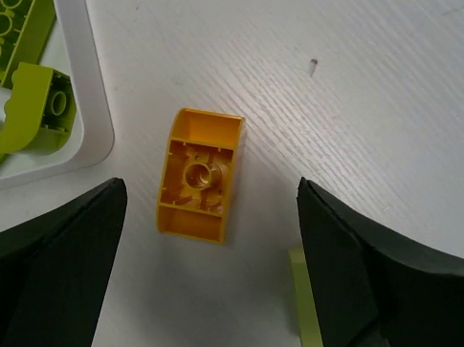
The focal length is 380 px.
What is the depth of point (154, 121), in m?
0.213
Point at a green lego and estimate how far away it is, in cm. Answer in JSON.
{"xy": [12, 20], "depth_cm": 20.2}
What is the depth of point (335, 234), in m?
0.100
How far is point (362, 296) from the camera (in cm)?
8.1
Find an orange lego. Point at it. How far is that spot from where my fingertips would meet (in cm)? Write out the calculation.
Where the fingertips would meet: at (211, 188), depth ≈ 14.9 cm
Orange lego: at (195, 192), depth ≈ 17.1 cm
Ahead = object depth − fingertip depth = 17.1 − 14.9 = 2.2 cm
Right of the fingertips ≈ -0.8 cm
Down from the fingertips ≈ 0.4 cm
Straight-line distance = √(ahead² + right² + down²) = √(2.2² + (-0.8)² + 0.4²) = 2.4 cm
